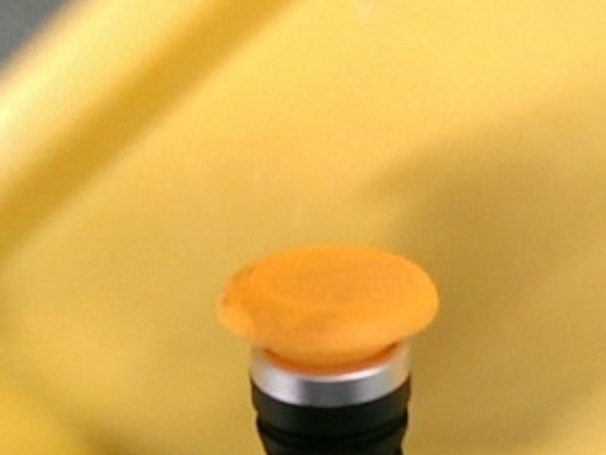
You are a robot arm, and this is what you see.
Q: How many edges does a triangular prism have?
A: A triangular prism has nine edges.
Q: Which is farther from the spot the photo was taken from, the orange-yellow capped button near [325, 355] or the spot at pixel [218, 137]?
A: The spot at pixel [218, 137].
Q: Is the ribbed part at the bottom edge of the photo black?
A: Yes, the ribbed part at the bottom edge of the photo is black.
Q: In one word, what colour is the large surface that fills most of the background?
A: Yellow
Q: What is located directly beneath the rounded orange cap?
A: A silver ring
Q: Say the depth of the spot at pixel [171, 35]. No need to be exact.
A: 16 cm.
